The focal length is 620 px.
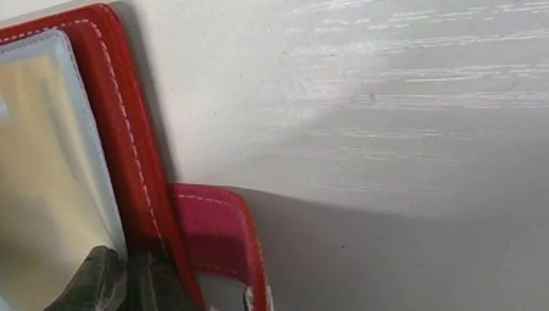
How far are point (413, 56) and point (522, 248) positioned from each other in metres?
0.034

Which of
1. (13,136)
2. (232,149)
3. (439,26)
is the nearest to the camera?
(439,26)

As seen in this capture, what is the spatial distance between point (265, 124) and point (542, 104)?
1.80 inches

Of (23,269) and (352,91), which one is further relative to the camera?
(23,269)

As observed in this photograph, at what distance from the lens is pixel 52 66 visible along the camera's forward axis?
0.444 feet

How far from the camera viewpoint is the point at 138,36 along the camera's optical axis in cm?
12.9

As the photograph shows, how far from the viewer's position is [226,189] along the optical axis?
0.131m

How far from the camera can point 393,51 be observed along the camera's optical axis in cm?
10.6

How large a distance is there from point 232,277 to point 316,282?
0.019 metres

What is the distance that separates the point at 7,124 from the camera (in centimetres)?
14.9

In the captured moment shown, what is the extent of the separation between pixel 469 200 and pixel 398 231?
1.3cm

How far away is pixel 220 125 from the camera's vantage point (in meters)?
0.127

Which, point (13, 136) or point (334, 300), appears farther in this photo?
point (13, 136)

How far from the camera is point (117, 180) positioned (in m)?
0.140

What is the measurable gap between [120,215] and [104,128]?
0.067ft

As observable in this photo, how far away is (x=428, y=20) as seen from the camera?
0.333 feet

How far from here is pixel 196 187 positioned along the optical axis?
0.437 feet

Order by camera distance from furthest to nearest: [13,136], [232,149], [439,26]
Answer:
1. [13,136]
2. [232,149]
3. [439,26]

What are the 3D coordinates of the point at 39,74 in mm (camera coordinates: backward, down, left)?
(-138, -19, 54)

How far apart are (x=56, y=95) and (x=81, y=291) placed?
5.3cm

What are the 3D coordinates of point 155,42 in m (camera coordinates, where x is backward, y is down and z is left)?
(-0.128, -0.023, 0.025)

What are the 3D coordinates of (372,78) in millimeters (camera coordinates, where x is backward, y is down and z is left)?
(-109, -13, -15)

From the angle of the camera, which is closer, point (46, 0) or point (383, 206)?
point (383, 206)
